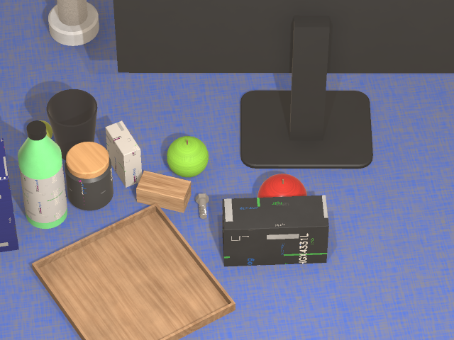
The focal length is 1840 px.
Query: Tell me the distance from the viewpoint to the monitor at (298, 51).
Result: 9.5 ft.
Query: Work out how far the bolt at (202, 204) is from the block at (164, 191).
Result: 0.2 ft.
Query: Tell me how far into the scene the bolt at (202, 204) sits, measured from the camera.
Result: 9.8 ft.
Query: I want to know how far the jar at (89, 176) is from the camera.
Result: 9.6 ft.
Query: Measure the jar at (89, 176) to the monitor at (298, 51), straight line.
Result: 1.3 ft.
Query: What distance separates point (308, 134) from the camera?
Result: 10.0 ft.
Query: camera to point (423, 260) distance pls
Result: 9.6 ft.
